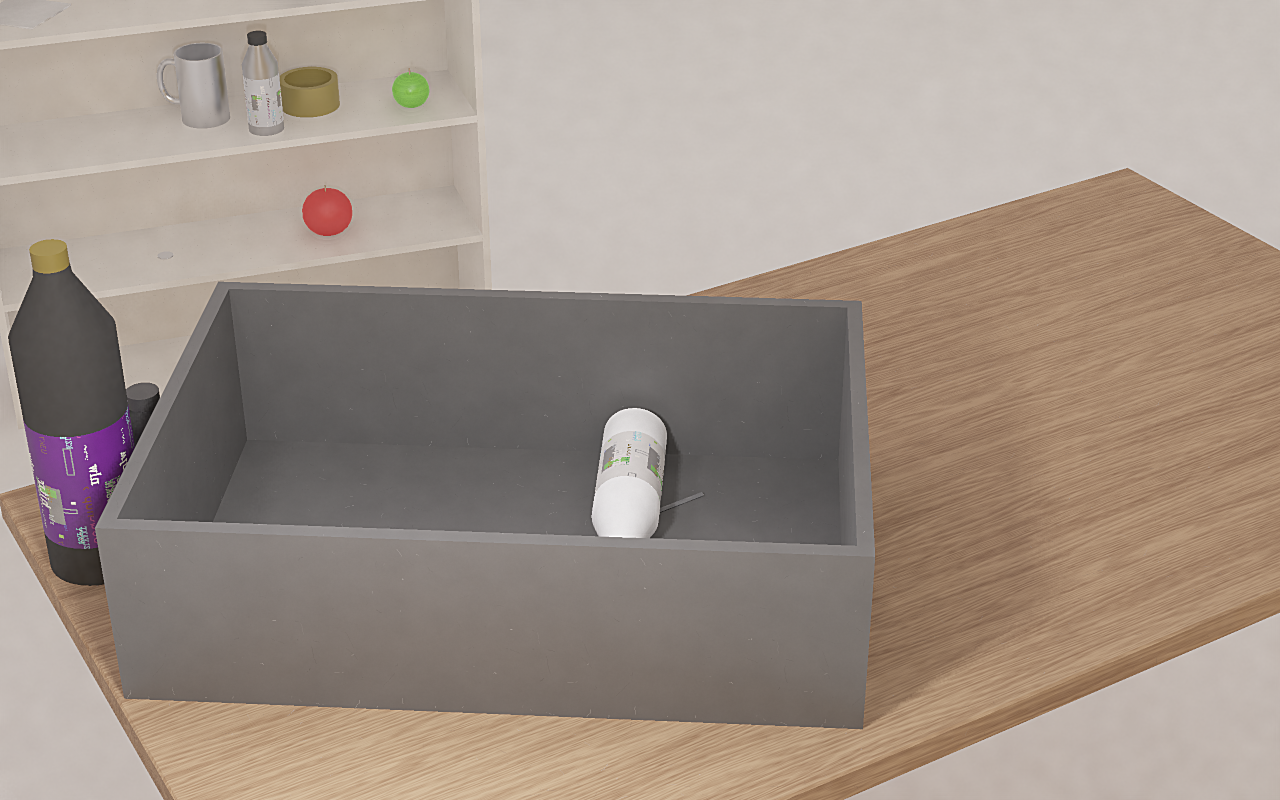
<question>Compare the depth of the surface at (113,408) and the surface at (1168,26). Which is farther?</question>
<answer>Farther: the surface at (1168,26)</answer>
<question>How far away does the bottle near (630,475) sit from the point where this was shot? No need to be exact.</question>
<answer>The depth is 1.9 meters.</answer>
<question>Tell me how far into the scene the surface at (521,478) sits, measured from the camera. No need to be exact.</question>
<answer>I'd say 2.0 meters.</answer>
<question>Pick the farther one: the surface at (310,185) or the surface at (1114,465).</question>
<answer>The surface at (310,185) sits farther back.</answer>
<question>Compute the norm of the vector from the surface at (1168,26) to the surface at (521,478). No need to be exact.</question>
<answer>It comes to 3.3 meters.</answer>
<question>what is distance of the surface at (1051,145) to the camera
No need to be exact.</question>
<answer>I'd say 4.3 meters.</answer>
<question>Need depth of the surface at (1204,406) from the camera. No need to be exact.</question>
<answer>It's about 2.1 meters away.</answer>
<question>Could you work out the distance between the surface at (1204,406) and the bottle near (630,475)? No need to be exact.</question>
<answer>Estimated: 0.6 meters.</answer>
